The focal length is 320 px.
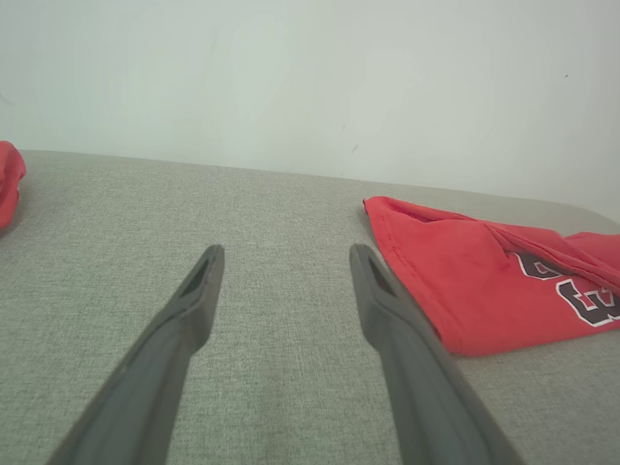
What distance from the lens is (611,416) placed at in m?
0.197

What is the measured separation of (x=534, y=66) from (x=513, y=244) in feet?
1.632

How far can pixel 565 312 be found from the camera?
249mm

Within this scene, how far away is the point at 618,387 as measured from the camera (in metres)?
0.217

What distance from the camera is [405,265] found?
25.1 cm

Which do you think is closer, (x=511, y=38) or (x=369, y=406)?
(x=369, y=406)

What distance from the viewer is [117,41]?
43.2 cm

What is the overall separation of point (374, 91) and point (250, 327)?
501 millimetres

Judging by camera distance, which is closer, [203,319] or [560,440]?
[203,319]

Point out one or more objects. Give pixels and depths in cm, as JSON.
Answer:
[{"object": "garment", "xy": [450, 285], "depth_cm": 23.4}]

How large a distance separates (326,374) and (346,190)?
260 mm

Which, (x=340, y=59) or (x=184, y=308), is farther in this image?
(x=340, y=59)

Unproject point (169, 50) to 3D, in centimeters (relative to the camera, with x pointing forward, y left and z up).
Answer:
(45.5, 20.9, 27.3)

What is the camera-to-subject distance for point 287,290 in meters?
0.216

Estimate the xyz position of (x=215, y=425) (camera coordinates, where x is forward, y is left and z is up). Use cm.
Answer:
(14.0, 4.5, -9.2)

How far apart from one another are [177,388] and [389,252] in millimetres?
221

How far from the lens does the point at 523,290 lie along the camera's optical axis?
0.259 metres

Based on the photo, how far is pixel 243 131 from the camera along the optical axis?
539 millimetres
